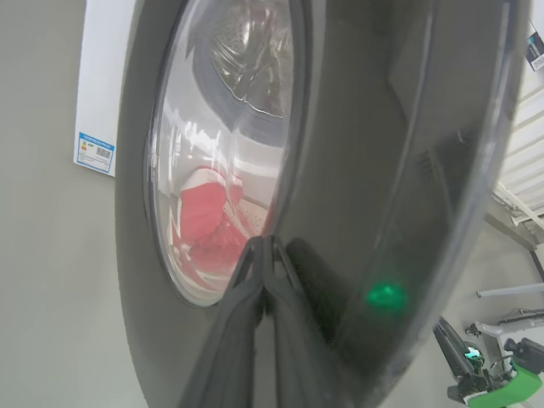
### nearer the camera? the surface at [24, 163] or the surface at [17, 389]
The surface at [17, 389]

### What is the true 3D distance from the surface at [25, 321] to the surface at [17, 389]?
11.2 centimeters

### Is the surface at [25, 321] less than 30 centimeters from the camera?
No

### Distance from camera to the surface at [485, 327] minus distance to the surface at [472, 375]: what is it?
85.5 centimeters

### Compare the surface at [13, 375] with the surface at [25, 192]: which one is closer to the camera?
The surface at [13, 375]

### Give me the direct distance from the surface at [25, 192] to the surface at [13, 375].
36.3 centimeters

